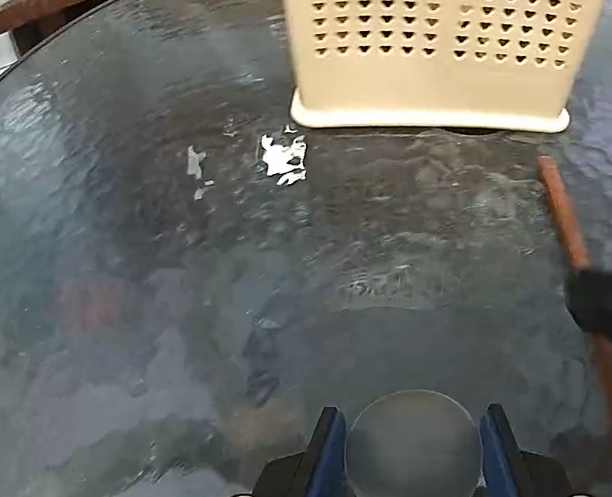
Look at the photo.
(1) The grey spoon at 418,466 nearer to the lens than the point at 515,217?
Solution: yes
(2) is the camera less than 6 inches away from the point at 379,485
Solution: yes
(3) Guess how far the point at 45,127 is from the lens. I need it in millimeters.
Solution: Estimated at 263 millimeters.
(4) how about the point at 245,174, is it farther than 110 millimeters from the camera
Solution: yes
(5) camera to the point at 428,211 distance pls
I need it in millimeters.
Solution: Depth: 177 millimeters.
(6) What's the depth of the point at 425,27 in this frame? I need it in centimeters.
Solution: 17.2 centimeters from the camera.
